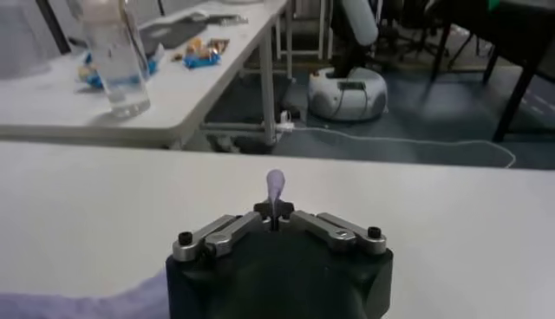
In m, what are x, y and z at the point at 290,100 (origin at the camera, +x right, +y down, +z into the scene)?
(0.082, -0.543, 2.494)

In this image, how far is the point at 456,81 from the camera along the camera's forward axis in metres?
2.676

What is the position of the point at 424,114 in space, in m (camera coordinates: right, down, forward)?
(1.089, -0.363, 2.166)

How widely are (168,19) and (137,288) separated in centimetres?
152.0

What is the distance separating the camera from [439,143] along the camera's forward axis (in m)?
1.842

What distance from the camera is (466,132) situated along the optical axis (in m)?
1.940

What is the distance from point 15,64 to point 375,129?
1872 mm

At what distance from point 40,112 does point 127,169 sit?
0.336 metres

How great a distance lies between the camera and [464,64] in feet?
9.721

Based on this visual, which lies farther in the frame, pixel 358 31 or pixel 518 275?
pixel 358 31

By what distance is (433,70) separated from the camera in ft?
8.792

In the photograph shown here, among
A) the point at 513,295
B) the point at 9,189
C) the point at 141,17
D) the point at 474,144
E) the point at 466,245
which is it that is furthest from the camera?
the point at 141,17

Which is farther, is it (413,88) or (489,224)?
(413,88)

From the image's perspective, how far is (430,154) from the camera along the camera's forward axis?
174.6cm

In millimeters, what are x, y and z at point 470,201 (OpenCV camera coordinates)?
(210, 43, 316)

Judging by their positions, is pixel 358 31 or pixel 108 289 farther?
pixel 358 31

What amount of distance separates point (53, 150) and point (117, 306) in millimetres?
334

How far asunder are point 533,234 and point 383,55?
339.2 cm

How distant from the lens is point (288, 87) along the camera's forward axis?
271.3cm

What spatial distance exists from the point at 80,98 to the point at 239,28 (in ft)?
2.473

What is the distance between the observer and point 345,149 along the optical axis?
1.840 m

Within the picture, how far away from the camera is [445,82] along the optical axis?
8.698ft

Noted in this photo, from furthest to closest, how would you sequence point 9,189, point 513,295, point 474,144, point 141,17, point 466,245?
point 141,17 > point 474,144 > point 9,189 > point 466,245 > point 513,295
